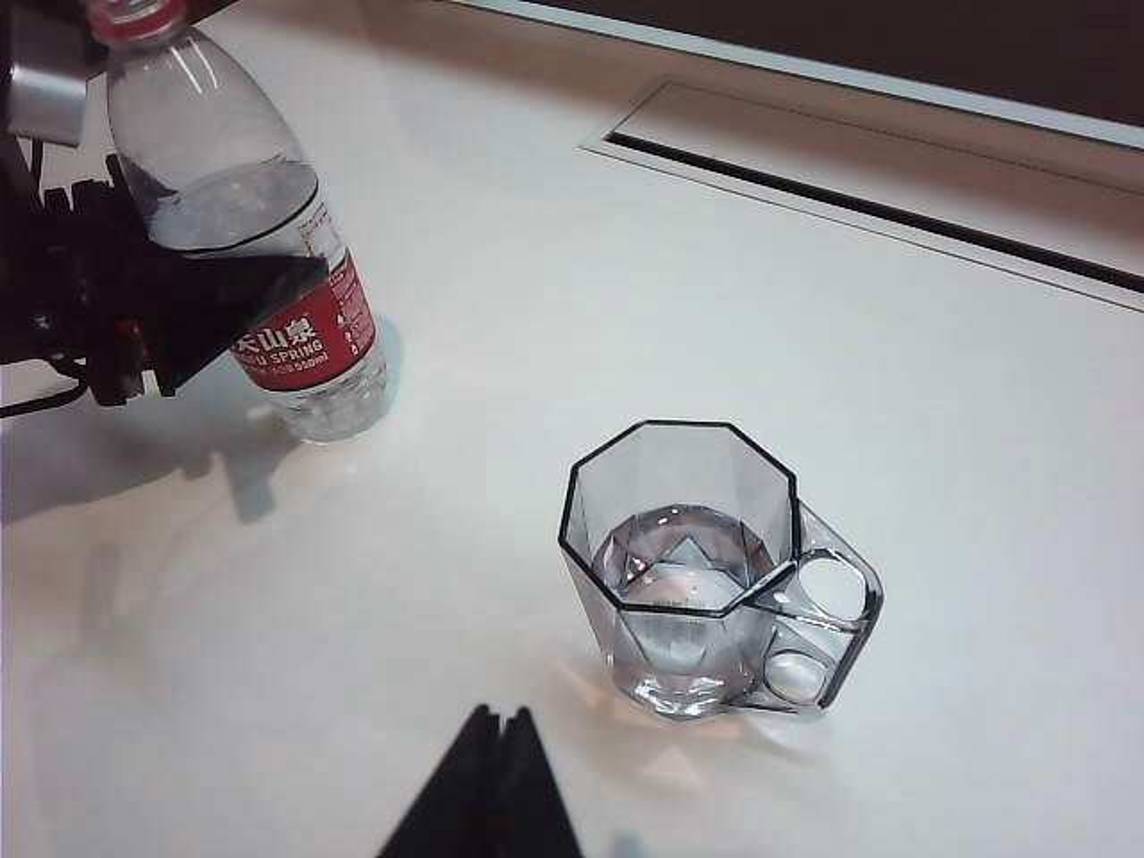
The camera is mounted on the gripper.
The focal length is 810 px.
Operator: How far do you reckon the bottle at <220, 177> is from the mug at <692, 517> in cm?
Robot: Around 23.2 cm.
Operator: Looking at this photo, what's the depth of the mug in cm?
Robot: Around 33.3 cm.
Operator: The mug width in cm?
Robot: Around 12.9 cm.
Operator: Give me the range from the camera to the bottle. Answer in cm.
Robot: Around 32.3 cm.
